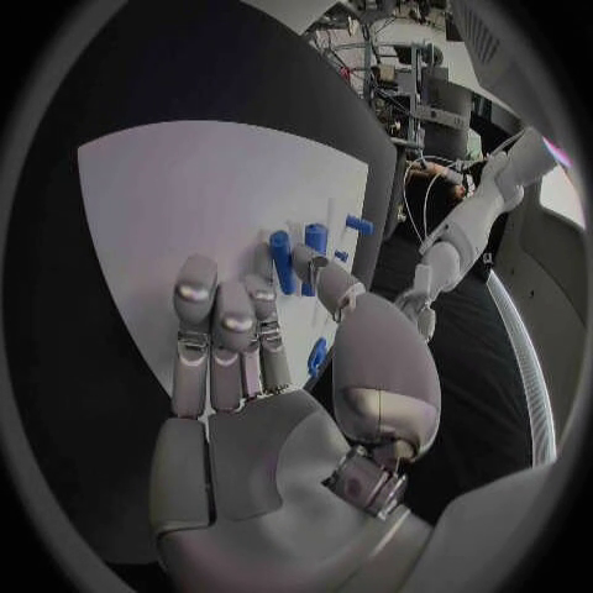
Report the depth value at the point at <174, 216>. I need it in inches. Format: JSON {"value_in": 3.1}
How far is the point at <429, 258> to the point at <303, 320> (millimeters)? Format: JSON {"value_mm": 316}
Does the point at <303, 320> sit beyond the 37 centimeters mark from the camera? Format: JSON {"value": false}
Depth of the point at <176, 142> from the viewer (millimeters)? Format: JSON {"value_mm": 64}
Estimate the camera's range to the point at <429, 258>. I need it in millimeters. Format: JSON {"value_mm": 301}
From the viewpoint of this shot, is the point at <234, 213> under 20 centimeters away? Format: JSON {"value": true}
